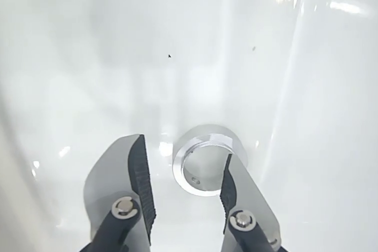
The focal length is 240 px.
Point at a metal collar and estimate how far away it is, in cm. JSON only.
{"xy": [206, 136], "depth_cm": 14.8}
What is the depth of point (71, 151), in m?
0.160
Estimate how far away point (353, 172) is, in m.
0.182
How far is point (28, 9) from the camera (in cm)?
11.7
